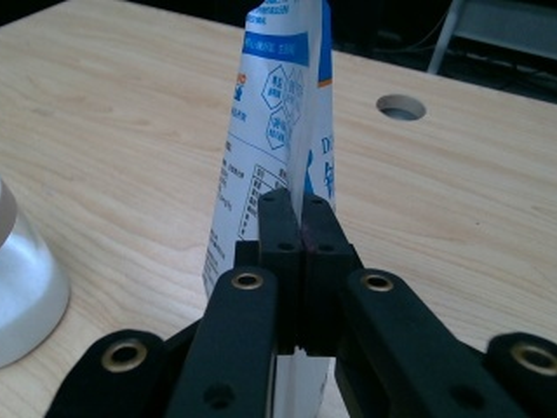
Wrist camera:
| the pouch at x=274, y=131 depth value | 5 in |
| Euclidean distance pixel x=201, y=105 to the pouch at x=274, y=131 | 11 in |
| pixel x=211, y=162 camera range | 13 in |
